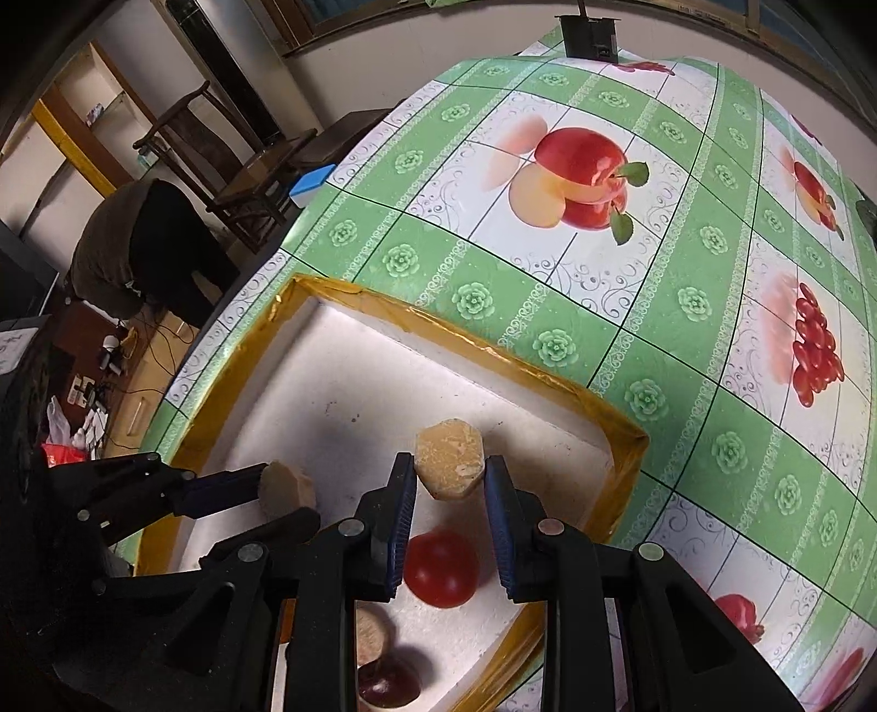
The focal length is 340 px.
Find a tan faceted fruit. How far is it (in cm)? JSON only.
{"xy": [450, 457], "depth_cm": 11.4}
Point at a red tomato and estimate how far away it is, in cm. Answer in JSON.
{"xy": [441, 567], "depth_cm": 10.7}
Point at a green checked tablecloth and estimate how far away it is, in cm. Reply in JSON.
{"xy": [684, 306], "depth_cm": 14.5}
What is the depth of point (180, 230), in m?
0.797
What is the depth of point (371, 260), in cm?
18.7
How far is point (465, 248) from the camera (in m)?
0.175
